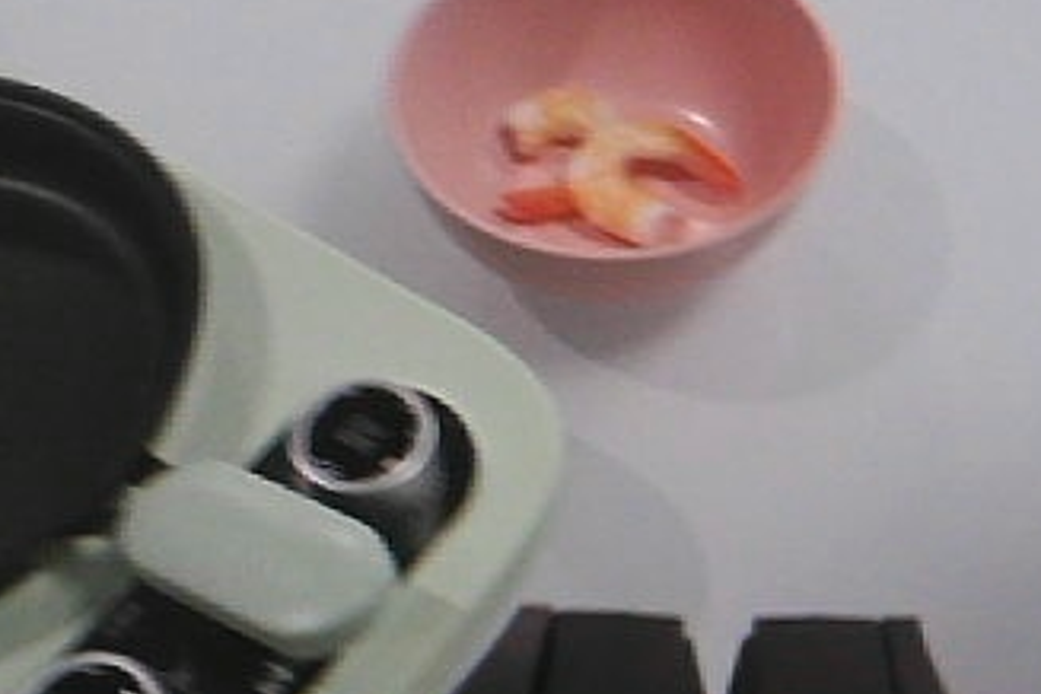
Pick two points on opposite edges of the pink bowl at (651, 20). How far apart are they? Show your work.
True span ~ 13.2 cm
Opposite edges: (389, 97), (838, 97)
Apparent span = 838 - 389 = 449 px
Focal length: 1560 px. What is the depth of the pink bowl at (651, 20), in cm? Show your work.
Depth = focal length * true span / apparent span = 1560 * 13.2 / 449 = 45.9 cm
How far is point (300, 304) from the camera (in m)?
0.407
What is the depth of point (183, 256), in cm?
39.9
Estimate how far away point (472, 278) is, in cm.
49.1
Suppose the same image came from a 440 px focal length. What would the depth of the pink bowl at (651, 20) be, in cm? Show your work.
Depth = focal length * true span / apparent span = 440 * 13.2 / 449 = 12.9 cm
